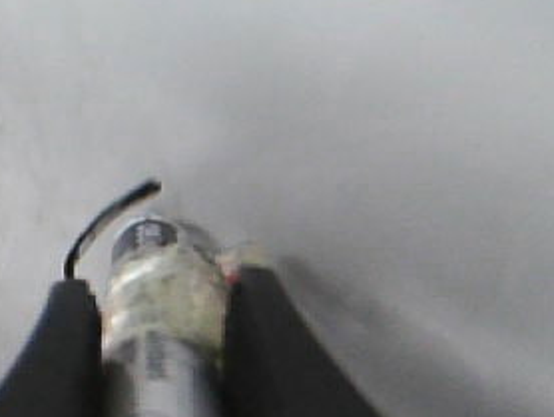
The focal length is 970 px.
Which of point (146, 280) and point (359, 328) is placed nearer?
point (146, 280)

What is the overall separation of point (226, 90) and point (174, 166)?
2.2 centimetres

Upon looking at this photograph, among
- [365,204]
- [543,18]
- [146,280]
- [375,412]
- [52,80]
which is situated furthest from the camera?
[52,80]

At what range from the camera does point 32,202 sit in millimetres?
227

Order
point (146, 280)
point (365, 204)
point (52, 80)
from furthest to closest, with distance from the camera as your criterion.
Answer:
1. point (52, 80)
2. point (365, 204)
3. point (146, 280)

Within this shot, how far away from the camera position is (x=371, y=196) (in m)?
0.184

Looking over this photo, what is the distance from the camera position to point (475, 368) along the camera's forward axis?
0.604 ft

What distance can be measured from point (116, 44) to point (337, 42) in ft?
0.168

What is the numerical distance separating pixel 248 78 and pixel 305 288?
0.043 metres

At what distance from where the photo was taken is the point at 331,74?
0.589 feet

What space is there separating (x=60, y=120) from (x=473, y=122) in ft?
0.307

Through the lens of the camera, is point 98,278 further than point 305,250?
Yes

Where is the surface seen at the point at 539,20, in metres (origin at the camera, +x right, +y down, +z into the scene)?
(0.041, -0.030, 0.159)

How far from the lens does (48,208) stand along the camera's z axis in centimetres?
22.5

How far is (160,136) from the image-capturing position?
203 millimetres

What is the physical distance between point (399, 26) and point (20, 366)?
4.02 inches

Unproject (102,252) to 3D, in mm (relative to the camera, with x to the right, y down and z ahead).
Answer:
(-39, 10, 221)

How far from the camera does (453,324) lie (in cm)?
18.4

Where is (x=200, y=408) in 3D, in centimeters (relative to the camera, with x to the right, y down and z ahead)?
(-0.7, 1.7, 8.7)

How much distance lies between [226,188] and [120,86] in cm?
3.2

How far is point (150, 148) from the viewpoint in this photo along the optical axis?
20.6cm

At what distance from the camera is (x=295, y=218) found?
193 mm

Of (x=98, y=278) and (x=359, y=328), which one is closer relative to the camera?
(x=359, y=328)
